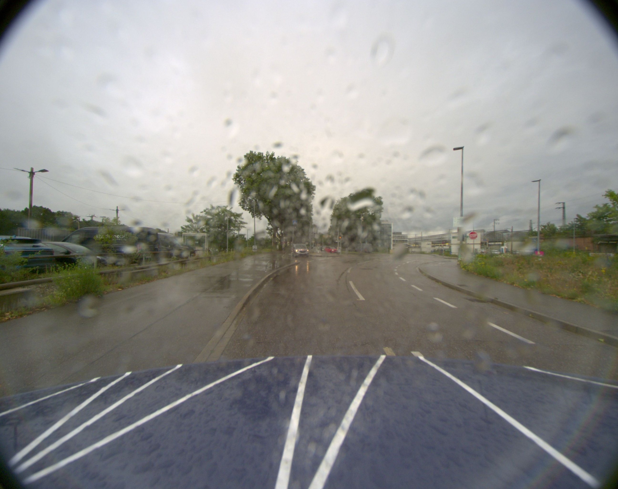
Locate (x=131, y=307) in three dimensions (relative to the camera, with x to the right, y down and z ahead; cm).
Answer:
(-437, 146, 529)

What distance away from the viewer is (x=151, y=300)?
5826 mm

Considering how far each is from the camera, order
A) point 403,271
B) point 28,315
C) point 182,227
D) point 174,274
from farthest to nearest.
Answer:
1. point 182,227
2. point 403,271
3. point 174,274
4. point 28,315

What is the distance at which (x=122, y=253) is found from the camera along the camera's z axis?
10.2m

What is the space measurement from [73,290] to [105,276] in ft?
6.29

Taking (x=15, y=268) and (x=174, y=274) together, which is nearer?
(x=15, y=268)

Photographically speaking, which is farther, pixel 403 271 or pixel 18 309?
pixel 403 271

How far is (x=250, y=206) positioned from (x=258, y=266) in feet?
164

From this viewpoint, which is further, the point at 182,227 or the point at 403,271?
the point at 182,227

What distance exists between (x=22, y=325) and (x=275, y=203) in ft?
142

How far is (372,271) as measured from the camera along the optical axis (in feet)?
43.1

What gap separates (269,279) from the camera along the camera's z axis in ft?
33.0

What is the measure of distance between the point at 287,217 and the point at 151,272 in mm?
45694

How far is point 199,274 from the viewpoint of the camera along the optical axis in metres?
10.5

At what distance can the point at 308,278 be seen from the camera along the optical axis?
10.2 metres

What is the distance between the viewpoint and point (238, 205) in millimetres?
55397

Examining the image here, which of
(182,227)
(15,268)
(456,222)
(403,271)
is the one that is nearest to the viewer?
(15,268)

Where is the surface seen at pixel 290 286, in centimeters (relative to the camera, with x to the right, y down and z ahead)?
(-76, 156, 852)

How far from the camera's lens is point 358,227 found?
7209 cm

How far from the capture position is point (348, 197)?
75.4 metres

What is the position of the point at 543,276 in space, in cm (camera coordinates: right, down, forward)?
(910, 116, 846)

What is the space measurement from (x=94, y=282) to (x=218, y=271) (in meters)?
6.67

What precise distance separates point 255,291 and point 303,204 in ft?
143
